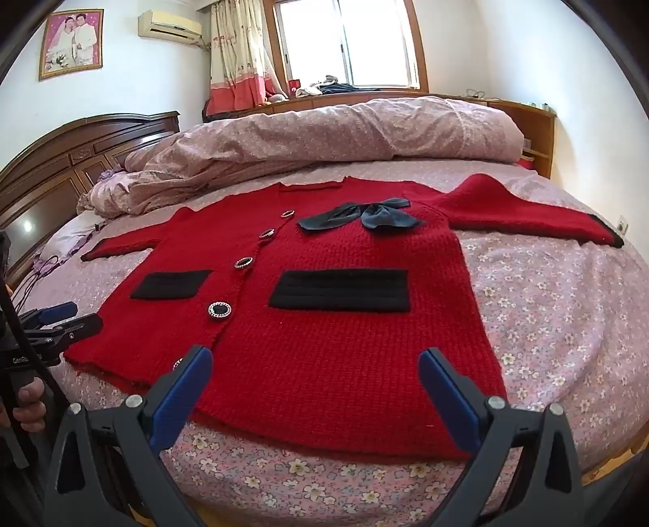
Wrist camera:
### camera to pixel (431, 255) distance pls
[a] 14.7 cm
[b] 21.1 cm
b

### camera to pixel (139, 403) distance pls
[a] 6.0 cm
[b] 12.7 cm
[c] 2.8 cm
a

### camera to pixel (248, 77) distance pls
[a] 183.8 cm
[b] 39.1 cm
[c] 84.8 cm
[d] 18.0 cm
a

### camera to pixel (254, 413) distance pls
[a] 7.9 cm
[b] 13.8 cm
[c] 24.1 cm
b

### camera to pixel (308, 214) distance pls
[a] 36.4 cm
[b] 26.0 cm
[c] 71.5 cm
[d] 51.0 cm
a

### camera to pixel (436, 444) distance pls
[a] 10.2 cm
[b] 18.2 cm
a

